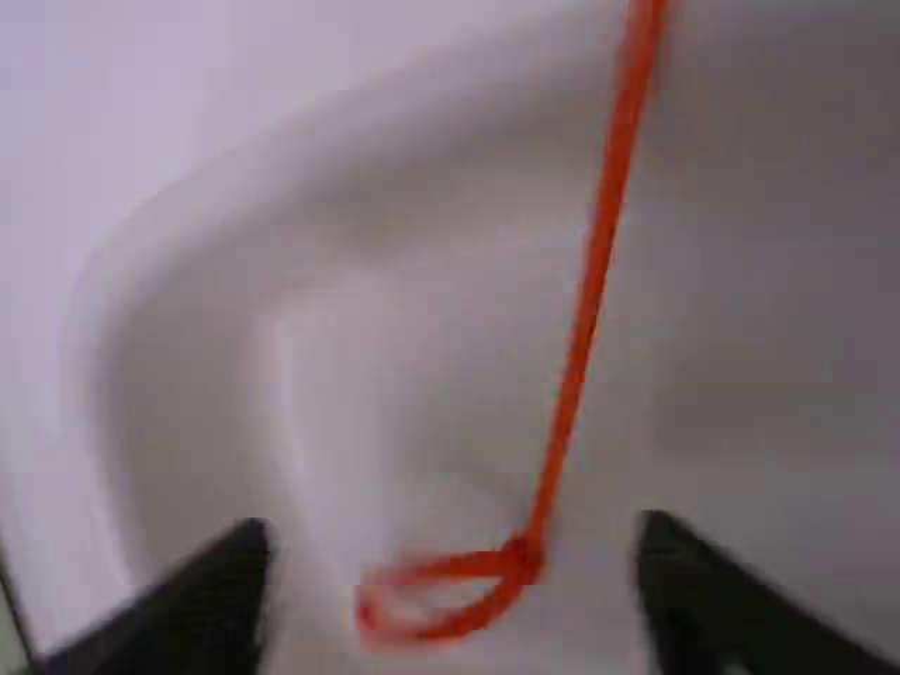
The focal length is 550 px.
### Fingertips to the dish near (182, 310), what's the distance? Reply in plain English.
Straight-line range from the fingertips to the dish near (182, 310): 8.0 cm.

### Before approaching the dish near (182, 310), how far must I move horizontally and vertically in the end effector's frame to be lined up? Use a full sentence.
The in-plane displacement from the gripper axis to the dish near (182, 310) amounts to 6.2 cm to the left and 2.6 cm up.

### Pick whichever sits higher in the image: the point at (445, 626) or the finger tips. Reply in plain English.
In the image, the finger tips appear higher than the point at (445, 626).

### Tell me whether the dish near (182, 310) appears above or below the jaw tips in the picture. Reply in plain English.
In the picture, the dish near (182, 310) is above the jaw tips.

